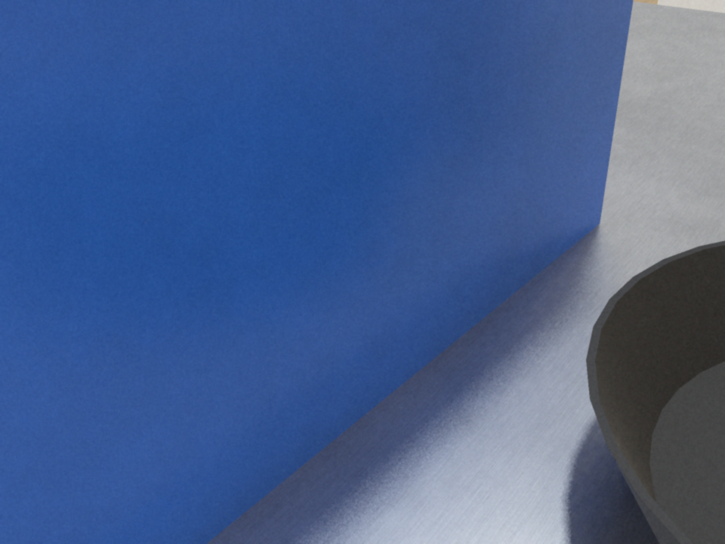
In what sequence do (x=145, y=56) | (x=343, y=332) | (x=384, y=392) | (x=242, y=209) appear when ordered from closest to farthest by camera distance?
1. (x=145, y=56)
2. (x=242, y=209)
3. (x=343, y=332)
4. (x=384, y=392)

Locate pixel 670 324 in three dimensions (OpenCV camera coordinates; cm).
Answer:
(12.3, 2.1, 33.3)

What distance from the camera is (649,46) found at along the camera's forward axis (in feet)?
2.505

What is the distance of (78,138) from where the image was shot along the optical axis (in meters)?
0.186

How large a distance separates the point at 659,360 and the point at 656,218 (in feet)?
0.537

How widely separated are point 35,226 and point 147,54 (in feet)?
0.155

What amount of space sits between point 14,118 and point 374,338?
0.170m

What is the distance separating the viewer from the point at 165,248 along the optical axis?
8.55 inches

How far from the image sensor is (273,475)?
0.290 metres

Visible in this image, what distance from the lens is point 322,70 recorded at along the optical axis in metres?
0.243

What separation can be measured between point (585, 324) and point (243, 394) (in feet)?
0.596

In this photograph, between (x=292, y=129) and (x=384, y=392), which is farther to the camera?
(x=384, y=392)

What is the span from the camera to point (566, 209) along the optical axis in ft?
1.375

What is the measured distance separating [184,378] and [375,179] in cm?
9.3

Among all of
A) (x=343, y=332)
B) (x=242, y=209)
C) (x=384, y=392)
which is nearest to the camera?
(x=242, y=209)

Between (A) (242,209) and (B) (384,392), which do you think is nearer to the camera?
(A) (242,209)

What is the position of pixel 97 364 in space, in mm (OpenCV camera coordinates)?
(-67, 24, 212)

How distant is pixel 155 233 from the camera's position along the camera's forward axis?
0.698 feet

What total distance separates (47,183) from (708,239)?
14.41 inches

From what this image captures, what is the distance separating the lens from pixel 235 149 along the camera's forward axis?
0.226 m

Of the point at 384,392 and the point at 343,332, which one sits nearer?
the point at 343,332

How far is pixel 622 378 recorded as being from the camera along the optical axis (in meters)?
0.299

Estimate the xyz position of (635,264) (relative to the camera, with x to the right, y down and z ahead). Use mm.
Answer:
(139, -4, 424)
